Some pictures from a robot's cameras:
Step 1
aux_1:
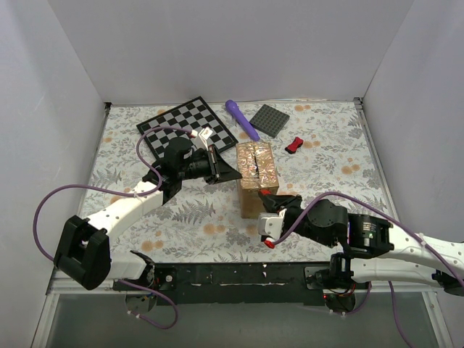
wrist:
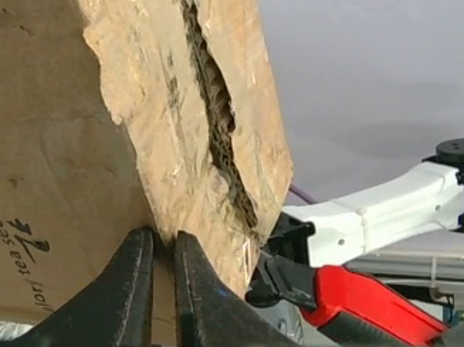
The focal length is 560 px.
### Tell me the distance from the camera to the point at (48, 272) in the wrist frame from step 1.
16.5 cm

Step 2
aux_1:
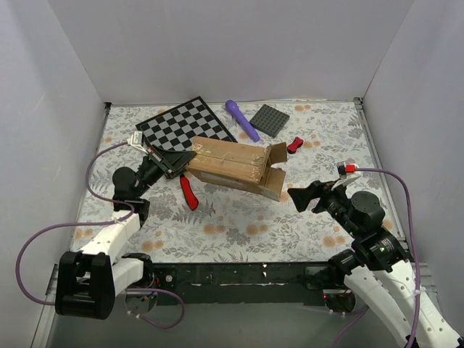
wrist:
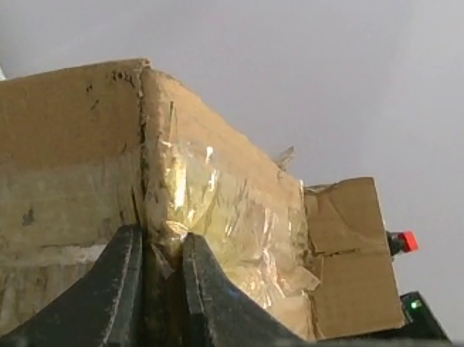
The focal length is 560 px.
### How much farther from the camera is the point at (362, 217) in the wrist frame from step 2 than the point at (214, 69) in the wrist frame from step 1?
16.1 cm

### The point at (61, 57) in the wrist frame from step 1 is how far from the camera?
11.4 cm

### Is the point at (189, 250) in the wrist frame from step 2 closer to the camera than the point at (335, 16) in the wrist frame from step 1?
yes

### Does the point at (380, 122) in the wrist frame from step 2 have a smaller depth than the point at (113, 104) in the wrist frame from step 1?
no

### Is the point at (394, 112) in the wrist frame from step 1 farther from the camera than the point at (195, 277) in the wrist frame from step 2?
yes

